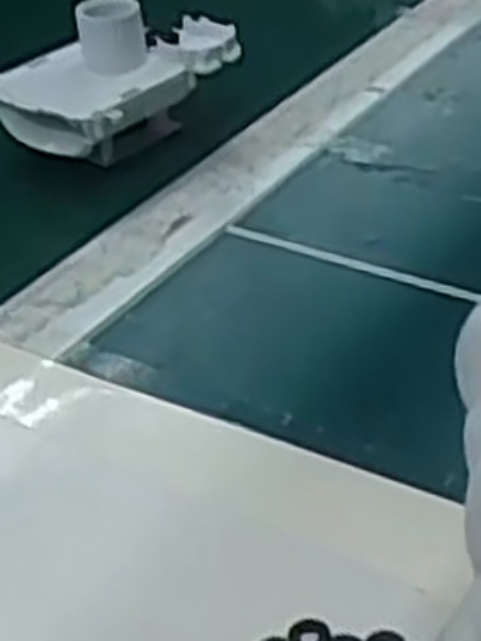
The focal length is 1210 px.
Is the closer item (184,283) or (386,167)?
(184,283)

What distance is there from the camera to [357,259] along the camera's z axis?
44.3 centimetres

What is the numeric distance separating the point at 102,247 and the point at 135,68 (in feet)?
0.336

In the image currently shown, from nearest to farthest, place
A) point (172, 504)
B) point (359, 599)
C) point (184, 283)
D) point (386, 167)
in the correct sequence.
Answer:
point (359, 599) < point (172, 504) < point (184, 283) < point (386, 167)

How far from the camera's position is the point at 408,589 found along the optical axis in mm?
310

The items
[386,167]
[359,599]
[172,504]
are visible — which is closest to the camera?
[359,599]

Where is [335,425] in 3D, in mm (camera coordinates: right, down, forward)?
(29, 32, 369)

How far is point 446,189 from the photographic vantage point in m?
0.474

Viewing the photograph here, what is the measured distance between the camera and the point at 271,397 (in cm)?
38.1

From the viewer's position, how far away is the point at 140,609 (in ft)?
1.038

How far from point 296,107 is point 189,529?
261 mm

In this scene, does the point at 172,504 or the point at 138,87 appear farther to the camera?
the point at 138,87

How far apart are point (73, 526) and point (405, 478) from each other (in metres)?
0.096

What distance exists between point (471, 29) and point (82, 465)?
0.347 meters

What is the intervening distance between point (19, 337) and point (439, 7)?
31.8 centimetres

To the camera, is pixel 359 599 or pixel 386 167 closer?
pixel 359 599

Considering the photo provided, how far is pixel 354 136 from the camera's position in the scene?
0.520m

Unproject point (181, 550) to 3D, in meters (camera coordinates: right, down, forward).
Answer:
(-0.017, 0.064, 0.334)

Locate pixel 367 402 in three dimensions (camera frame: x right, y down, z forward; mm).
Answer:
(40, 26, 378)

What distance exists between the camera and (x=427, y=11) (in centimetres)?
62.0

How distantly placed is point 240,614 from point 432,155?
9.95 inches

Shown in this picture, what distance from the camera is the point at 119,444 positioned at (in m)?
0.370

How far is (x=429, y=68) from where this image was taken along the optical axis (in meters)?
0.568
